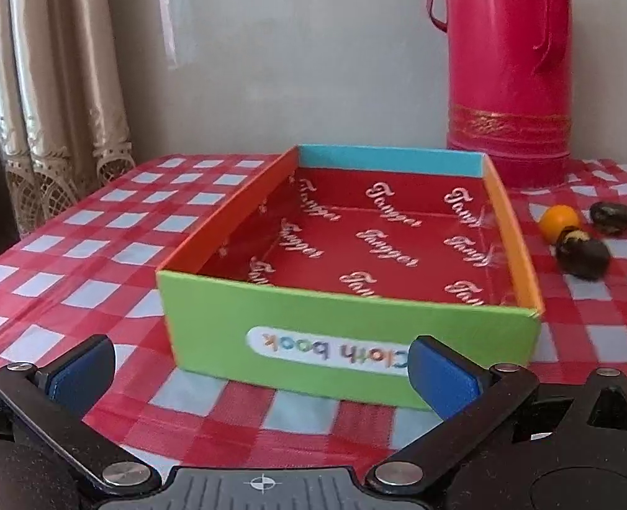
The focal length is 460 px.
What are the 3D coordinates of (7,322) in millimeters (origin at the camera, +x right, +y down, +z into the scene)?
(-202, 48, 258)

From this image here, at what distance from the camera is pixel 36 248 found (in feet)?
1.190

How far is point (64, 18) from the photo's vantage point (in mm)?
524

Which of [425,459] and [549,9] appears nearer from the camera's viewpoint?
[425,459]

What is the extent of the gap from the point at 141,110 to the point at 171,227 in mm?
360

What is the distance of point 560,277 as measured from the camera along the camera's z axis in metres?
0.293

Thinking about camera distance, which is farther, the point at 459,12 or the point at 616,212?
the point at 459,12

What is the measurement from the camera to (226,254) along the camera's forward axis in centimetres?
27.2

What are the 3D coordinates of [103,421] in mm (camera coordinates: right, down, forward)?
(-95, 79, 190)

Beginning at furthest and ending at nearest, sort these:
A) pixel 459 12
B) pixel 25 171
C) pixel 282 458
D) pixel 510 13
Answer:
pixel 25 171, pixel 459 12, pixel 510 13, pixel 282 458

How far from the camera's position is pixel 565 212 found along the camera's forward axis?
32.3 cm

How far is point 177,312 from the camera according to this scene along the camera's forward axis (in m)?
0.203

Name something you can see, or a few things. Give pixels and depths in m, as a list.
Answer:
- box [347,346]: 0.187 m

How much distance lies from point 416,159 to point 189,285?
0.251 metres

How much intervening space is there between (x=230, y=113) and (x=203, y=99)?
0.153 feet

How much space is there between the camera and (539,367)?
0.709ft

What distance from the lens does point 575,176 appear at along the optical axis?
1.564ft

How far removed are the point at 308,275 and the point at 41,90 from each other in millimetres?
480
